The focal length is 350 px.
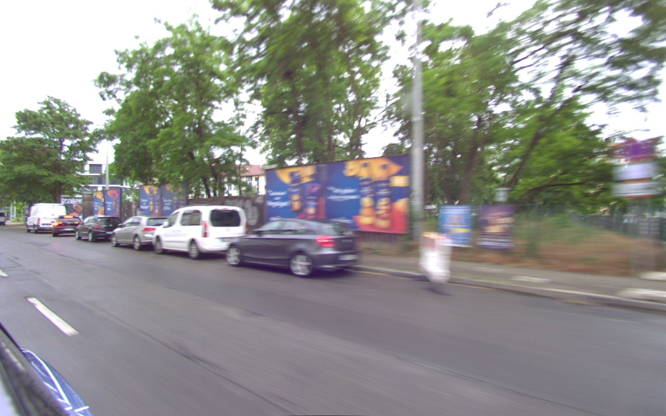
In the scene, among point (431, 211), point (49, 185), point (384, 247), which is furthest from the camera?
point (49, 185)

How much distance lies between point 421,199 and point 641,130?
43.7 feet

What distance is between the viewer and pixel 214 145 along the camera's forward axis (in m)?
17.7

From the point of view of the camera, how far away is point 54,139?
1586 inches

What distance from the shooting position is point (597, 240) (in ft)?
32.2

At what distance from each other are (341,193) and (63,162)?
148ft

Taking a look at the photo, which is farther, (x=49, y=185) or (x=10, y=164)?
(x=49, y=185)

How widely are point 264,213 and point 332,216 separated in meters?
4.17

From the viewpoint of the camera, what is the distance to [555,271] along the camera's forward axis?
27.7ft

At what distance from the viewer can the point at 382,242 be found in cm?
1182

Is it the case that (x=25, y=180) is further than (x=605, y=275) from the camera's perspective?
Yes

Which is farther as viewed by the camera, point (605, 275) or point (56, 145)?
point (56, 145)

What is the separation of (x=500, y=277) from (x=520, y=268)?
1.35 metres

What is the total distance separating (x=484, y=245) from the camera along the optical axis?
11.4 meters

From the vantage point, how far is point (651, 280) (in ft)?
23.8

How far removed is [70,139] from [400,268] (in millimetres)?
46245

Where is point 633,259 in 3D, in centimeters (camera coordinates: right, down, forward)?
(668, 111, 756)

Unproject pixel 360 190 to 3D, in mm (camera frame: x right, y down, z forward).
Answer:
(1184, -582, 12453)

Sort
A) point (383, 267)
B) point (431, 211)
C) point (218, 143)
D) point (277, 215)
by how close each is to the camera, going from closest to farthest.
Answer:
point (383, 267)
point (431, 211)
point (277, 215)
point (218, 143)

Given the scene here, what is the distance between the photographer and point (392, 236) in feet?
38.0

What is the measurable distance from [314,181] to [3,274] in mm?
10292

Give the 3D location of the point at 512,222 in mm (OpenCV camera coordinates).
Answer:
(4872, 402, 9152)

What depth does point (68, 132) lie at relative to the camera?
145 feet
